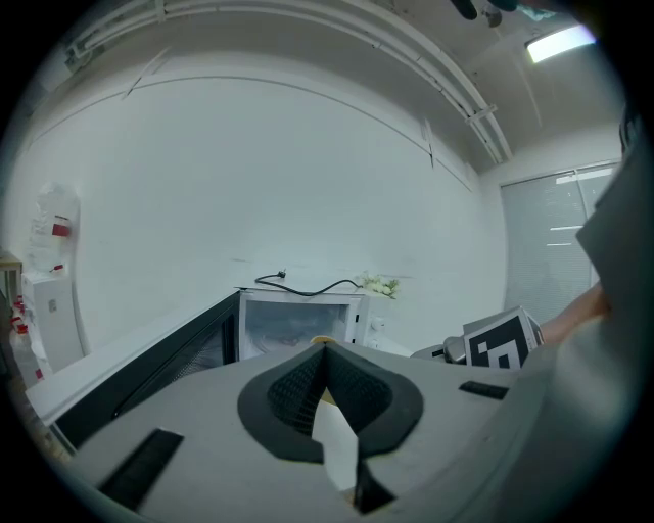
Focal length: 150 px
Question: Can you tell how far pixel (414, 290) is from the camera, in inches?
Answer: 39.4

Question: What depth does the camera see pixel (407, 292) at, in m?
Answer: 0.974

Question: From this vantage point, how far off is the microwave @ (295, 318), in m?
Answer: 0.681

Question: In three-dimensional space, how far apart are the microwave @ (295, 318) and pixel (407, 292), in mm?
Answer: 752

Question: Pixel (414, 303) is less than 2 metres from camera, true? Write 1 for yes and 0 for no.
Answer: 1

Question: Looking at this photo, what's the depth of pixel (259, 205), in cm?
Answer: 66.3

